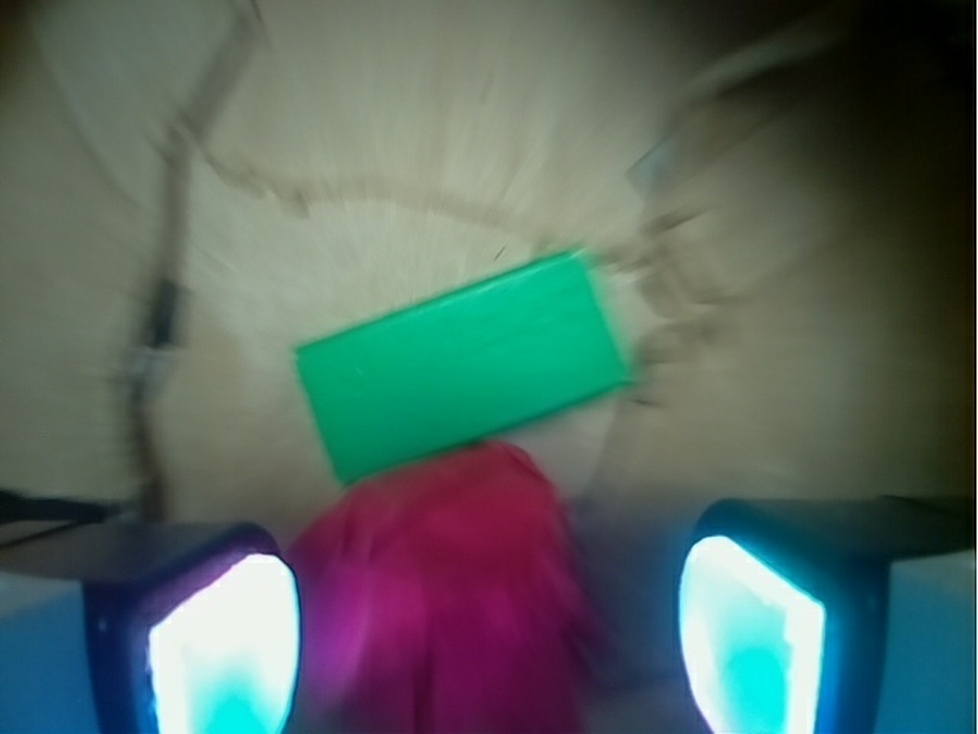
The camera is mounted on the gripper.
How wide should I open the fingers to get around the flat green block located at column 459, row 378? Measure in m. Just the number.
0.029
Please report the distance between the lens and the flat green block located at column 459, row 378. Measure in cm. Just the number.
9.9
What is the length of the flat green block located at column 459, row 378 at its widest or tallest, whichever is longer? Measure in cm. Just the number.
6.2
